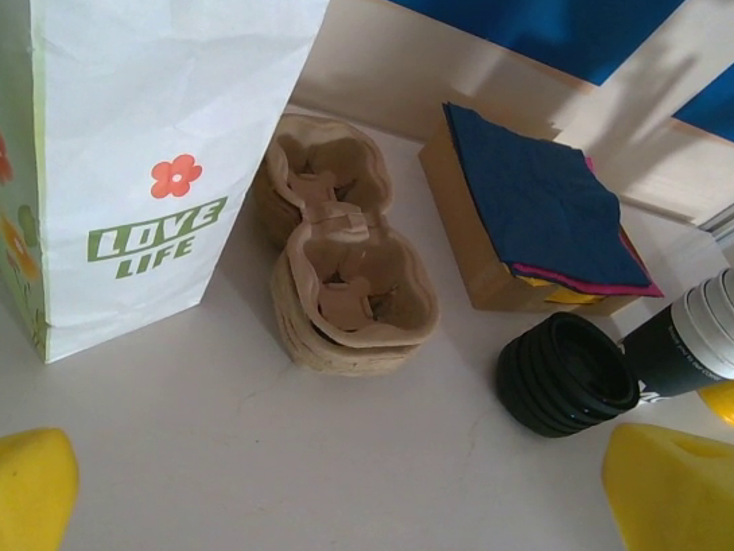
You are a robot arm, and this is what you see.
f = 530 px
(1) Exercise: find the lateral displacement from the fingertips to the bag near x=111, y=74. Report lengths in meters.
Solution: The side-to-side move that centers the gripper on the bag near x=111, y=74 is 0.076 metres left.
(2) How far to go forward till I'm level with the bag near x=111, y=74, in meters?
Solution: Counting only the direction the gripper points, the bag near x=111, y=74 is ahead of the jaw tips by 0.116 metres.
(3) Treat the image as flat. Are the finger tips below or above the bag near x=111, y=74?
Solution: In the image, the finger tips are below the bag near x=111, y=74.
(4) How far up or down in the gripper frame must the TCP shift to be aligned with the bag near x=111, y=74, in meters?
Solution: From the hand camera's perspective, the bag near x=111, y=74 is offset from the gripper centerline by 0.050 metres up.
